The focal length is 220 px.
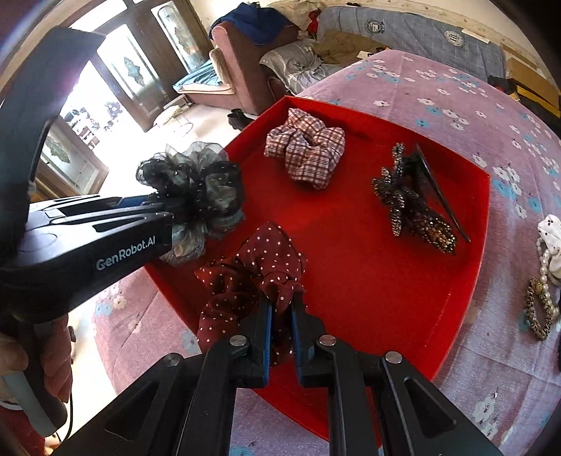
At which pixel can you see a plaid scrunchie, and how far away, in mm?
[305,147], 172 mm

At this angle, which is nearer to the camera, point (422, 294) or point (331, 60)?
point (422, 294)

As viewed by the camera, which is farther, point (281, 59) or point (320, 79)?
point (281, 59)

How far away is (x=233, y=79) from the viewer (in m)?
1.36

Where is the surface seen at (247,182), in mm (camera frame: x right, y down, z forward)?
(-29, -58, 205)

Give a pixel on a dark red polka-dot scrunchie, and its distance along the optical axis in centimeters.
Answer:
(252, 277), 13.9 centimeters

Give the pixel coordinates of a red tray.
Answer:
(351, 267)

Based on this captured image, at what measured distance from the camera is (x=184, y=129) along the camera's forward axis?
203.6 cm

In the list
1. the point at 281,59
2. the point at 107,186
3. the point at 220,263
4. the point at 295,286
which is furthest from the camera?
the point at 107,186

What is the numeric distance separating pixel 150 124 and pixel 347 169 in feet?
11.56

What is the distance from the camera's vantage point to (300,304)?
10.6 cm

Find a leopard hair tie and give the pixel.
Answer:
(540, 312)

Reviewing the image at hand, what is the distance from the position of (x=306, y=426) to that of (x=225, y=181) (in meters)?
0.17

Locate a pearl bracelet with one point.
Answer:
[545,263]

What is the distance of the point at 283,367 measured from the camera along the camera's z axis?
13.0cm

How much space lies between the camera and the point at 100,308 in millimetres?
195

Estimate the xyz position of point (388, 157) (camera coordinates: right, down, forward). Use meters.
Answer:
(0.110, -0.083, 0.181)

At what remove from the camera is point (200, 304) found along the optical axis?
0.16m

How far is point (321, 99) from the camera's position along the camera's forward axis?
25.4 centimetres

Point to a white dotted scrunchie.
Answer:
(551, 239)

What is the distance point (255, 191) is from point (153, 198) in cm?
9.6

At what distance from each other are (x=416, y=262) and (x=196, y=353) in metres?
0.19

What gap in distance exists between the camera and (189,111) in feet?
7.45
